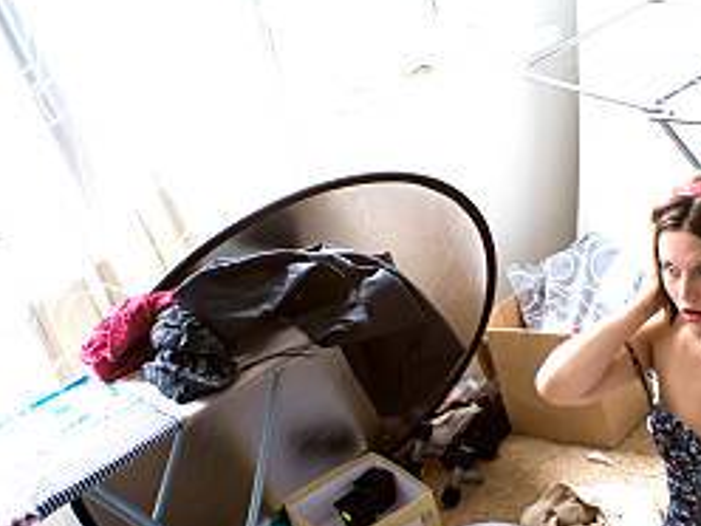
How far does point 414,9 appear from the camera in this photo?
3.24m

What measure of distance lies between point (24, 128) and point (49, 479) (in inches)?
33.2

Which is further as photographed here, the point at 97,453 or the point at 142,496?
the point at 142,496

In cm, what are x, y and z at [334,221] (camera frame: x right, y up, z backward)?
(-2, 7, -236)

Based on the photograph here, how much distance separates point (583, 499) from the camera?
279cm

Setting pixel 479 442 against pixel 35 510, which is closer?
pixel 35 510

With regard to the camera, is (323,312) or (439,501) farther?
(439,501)

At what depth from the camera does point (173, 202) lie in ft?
8.92

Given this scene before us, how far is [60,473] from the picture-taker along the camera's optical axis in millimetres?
1916

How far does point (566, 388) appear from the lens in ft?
6.64

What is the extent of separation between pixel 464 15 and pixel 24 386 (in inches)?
55.1

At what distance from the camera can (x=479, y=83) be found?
3345mm

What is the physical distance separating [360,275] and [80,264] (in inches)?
28.4

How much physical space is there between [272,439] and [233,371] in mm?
496

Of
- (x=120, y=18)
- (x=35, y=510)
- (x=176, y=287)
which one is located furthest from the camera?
(x=120, y=18)

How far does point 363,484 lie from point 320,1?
3.45ft

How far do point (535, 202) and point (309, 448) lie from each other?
3.97 ft

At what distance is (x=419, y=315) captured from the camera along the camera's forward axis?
85.6 inches

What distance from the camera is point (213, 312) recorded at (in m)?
2.08

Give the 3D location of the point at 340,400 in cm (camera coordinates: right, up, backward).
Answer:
(-2, -26, -257)

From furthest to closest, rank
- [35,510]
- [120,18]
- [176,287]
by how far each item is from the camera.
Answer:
[120,18] > [176,287] > [35,510]

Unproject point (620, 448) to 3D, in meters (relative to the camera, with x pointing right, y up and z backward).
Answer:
(0.61, -0.42, -2.97)

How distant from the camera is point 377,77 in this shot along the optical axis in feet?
10.2
